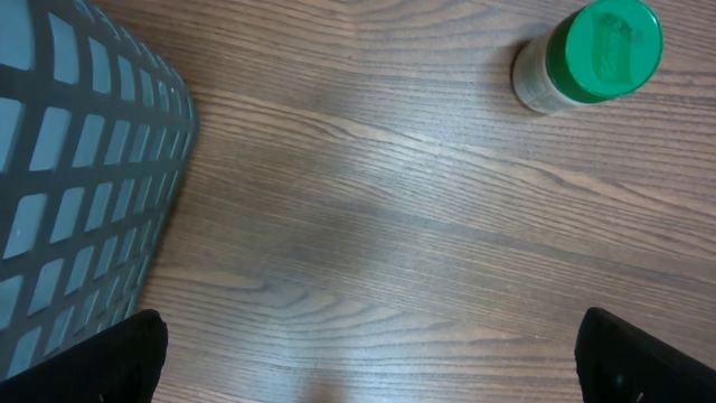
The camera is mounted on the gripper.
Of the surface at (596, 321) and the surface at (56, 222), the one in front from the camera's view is the surface at (596, 321).
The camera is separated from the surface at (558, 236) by 33.9 cm.
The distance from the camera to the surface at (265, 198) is 33.2 cm.
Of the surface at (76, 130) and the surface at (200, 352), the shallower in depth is the surface at (76, 130).
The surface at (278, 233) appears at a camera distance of 33.6 cm.
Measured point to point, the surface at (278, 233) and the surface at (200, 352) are 14.1 cm apart.
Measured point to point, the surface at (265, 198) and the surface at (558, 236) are 27.5 cm apart.
